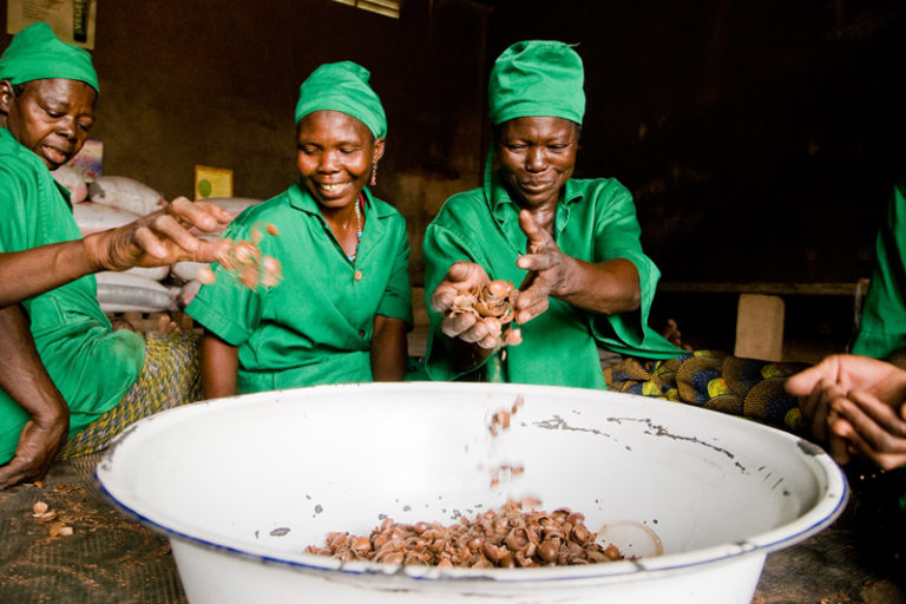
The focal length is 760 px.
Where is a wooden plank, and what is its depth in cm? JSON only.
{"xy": [763, 288], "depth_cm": 276.9}
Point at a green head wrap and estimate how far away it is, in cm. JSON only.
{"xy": [537, 83], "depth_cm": 175.6}
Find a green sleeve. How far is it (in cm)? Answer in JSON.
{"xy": [630, 249], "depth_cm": 178.9}
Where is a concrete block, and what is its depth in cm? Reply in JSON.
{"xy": [760, 327], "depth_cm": 279.5}
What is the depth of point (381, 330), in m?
2.088
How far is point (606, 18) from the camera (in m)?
3.808
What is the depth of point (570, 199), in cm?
192.0
